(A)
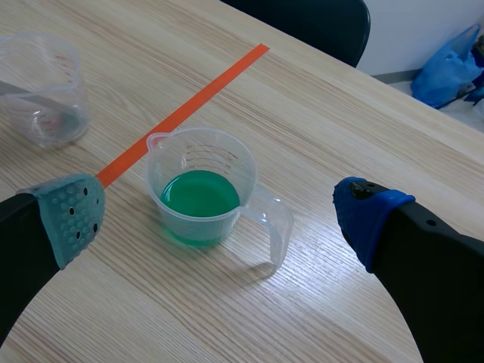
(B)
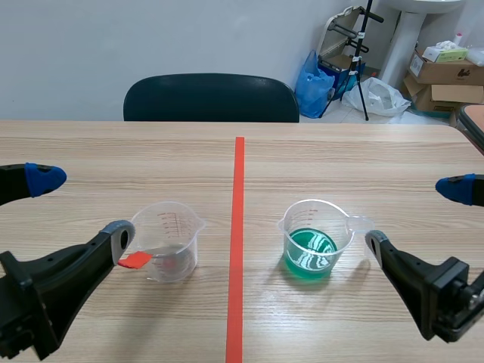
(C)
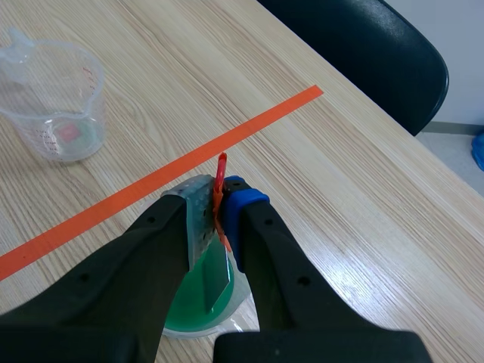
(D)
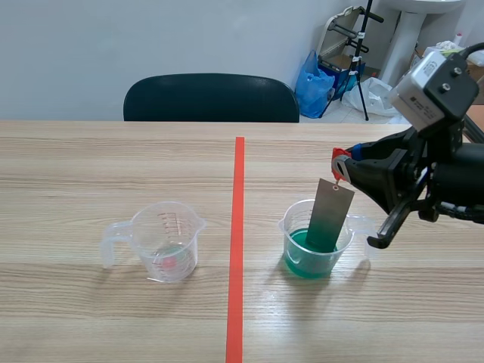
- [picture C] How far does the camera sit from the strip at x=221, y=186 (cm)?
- 12.4 cm
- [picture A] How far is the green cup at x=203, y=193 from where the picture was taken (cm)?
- 30.4 cm
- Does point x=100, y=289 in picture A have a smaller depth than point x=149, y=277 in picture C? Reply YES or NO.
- NO
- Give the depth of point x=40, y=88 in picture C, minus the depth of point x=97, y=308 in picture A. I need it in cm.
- 4.8 cm
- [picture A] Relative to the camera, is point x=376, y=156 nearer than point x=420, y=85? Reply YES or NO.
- YES
